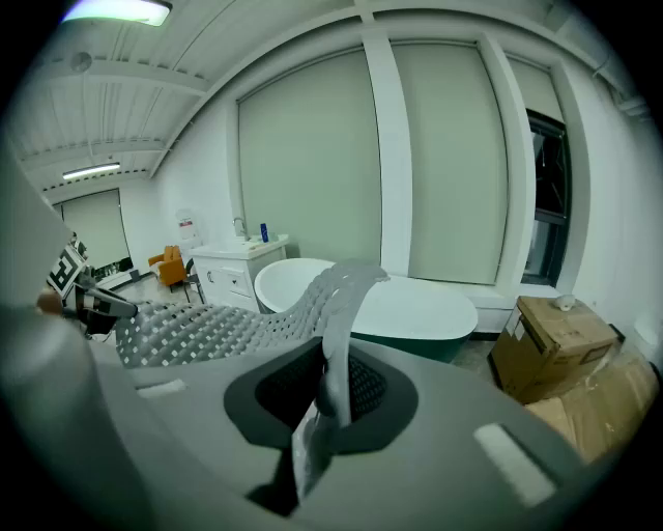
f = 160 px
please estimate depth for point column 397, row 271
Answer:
Looks like 1073 mm.
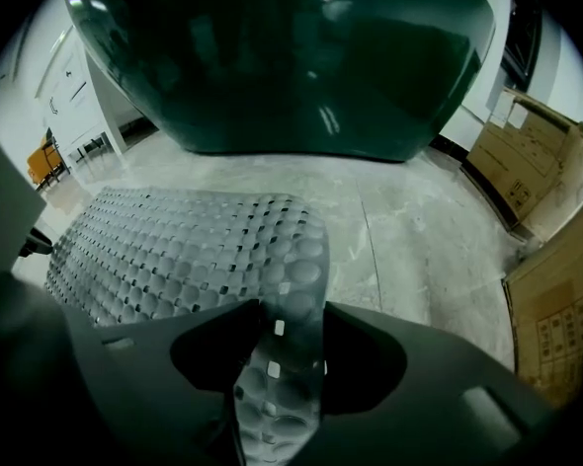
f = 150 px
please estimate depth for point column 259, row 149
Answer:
Looks like 323 mm.
